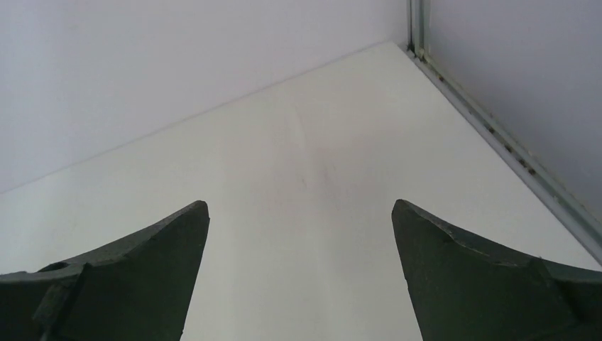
[INFO] the spot at pixel column 153, row 287/the spot at pixel column 528, row 220 farther from lens: spot at pixel column 528, row 220
[INFO] camera range to the spot at pixel column 116, row 273 (centimeters): 7.5
[INFO] the spot at pixel column 528, row 220 ↔ the spot at pixel column 488, row 224 distance (centimeters): 3.9
[INFO] the spot at pixel column 488, row 224 compared to the spot at pixel column 205, row 40, nearer: spot at pixel column 488, row 224
[INFO] the spot at pixel column 221, row 44 range from camera (centimeters): 53.6
